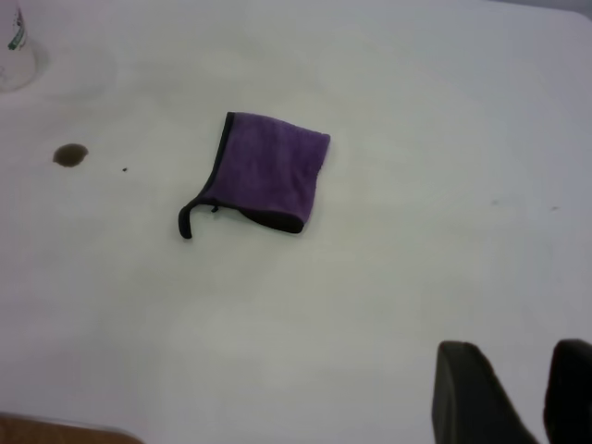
Guess how far the spot at <128, 244> is from the lens. Use centimeters. -> 52.9 centimetres
Range to the spot at <366, 181> in centimeters? -> 57.7 centimetres
Find the depth of the spot at <435, 243>. Use centimeters. -> 54.3 centimetres
Tell which is farther away: the spot at <517, 154> or the spot at <285, 341>. -> the spot at <517, 154>
Depth of the spot at <339, 276> from the viewer in centimeters? -> 52.0 centimetres
distance from camera to the spot at <584, 227> in centimeters? -> 55.8 centimetres
